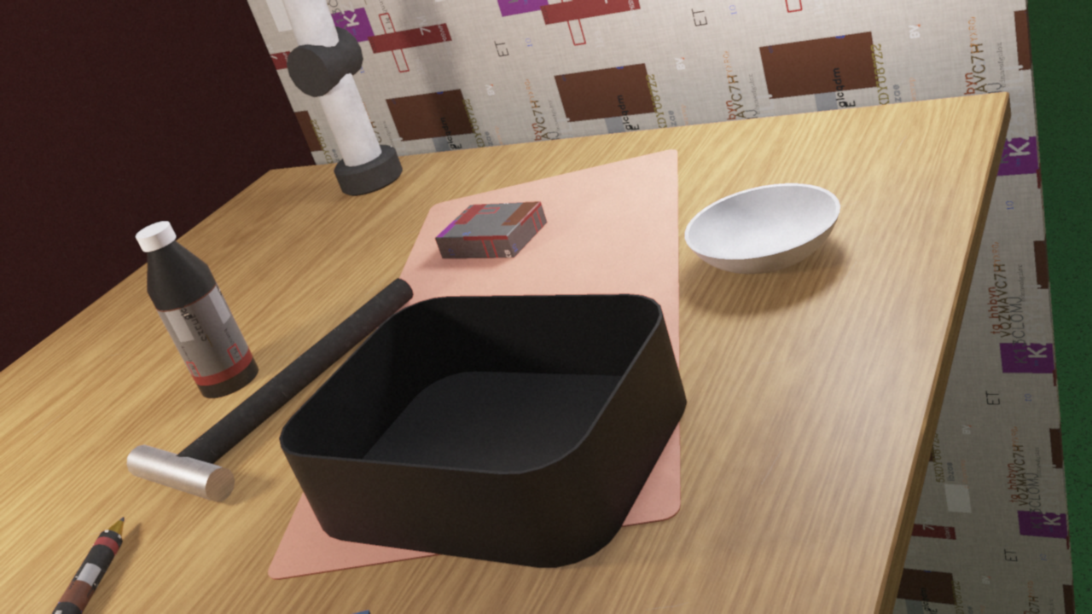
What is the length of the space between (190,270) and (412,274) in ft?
0.766

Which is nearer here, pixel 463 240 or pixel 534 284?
pixel 534 284

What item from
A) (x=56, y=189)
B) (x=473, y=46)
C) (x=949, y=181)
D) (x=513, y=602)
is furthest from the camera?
(x=56, y=189)

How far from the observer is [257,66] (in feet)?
11.291

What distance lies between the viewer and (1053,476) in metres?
1.421

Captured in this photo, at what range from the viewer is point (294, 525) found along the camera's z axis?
78.4cm

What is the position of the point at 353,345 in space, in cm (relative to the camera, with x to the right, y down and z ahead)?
(-17.6, 3.5, 99.1)

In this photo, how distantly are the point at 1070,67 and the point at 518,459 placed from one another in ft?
10.356

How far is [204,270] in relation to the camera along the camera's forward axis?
0.960 meters

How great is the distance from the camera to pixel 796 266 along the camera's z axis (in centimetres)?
89.9

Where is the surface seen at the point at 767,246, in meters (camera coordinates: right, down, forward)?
(0.191, -0.053, 0.935)

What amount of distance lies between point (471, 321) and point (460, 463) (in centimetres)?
12.7

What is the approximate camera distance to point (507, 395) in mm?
847

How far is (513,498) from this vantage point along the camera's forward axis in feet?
2.113

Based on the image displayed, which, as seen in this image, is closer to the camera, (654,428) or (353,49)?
(654,428)

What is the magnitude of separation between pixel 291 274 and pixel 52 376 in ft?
0.884

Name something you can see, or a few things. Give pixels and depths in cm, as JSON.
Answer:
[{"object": "hammer", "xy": [261, 405], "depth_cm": 91.4}, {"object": "bottle", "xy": [195, 315], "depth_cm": 95.6}]

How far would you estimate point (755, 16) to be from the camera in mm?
1248
